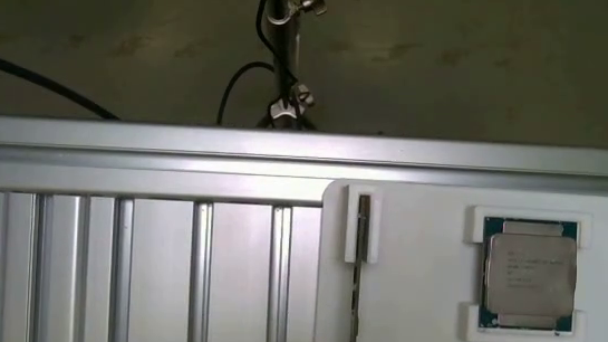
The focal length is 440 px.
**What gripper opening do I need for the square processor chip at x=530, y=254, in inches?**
1.7 in wide.

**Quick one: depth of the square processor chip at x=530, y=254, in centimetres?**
Somewhere near 20.2 cm.

